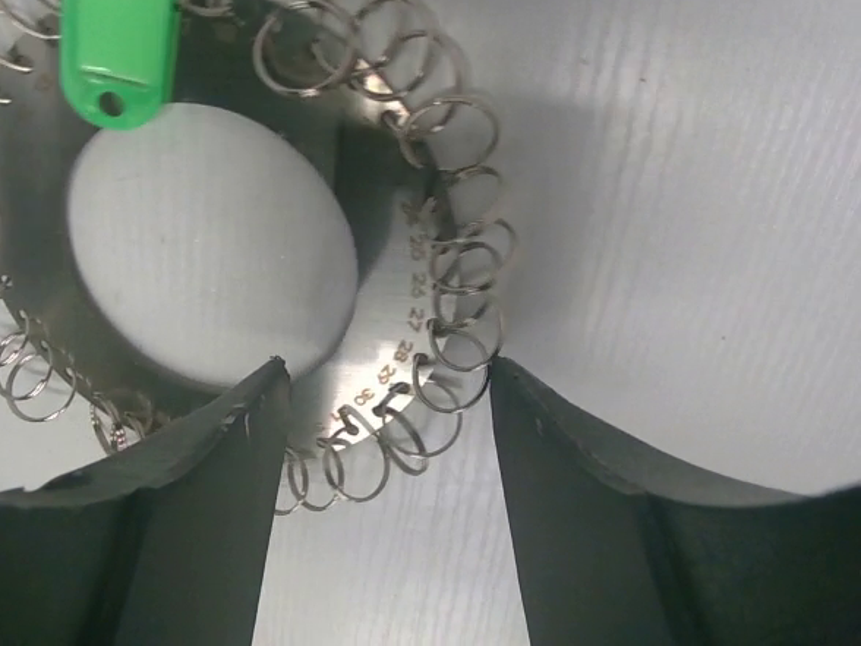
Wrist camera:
What's the left-right separation from the fingertips to the green tag (meters)? Left 0.058 metres
Range to the green tag (meters)? 0.124 metres
